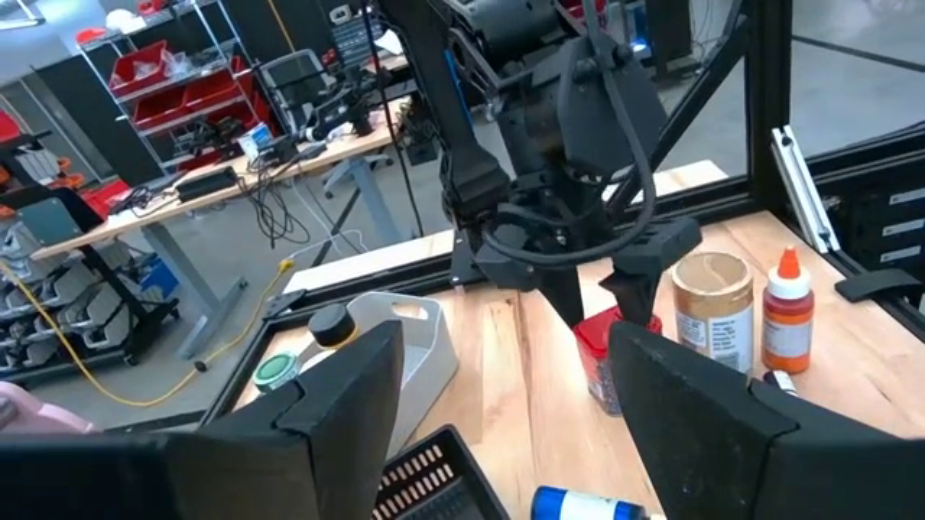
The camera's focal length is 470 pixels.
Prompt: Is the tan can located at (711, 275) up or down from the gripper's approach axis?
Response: down

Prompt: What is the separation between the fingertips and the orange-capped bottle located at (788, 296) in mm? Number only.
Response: 348

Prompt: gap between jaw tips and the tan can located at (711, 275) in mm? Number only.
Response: 328

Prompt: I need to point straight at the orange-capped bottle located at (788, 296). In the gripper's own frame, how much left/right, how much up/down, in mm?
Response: right: 240; down: 92

